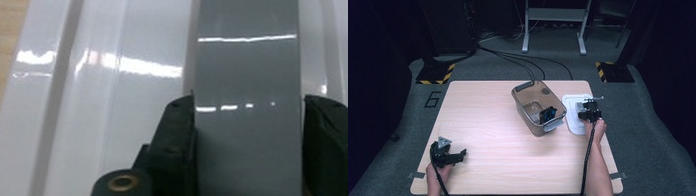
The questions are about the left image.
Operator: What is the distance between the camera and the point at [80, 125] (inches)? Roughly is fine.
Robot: Depth: 5 inches.
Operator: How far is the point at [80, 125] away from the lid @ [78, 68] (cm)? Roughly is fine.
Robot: Roughly 2 centimeters in a straight line.
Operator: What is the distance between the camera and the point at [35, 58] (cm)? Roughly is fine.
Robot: 13 centimeters from the camera.
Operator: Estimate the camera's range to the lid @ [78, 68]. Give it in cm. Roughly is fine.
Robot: It's 13 centimeters away.
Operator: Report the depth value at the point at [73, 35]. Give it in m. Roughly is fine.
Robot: Roughly 0.14 meters from the viewpoint.
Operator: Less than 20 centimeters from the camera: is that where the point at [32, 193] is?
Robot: Yep.
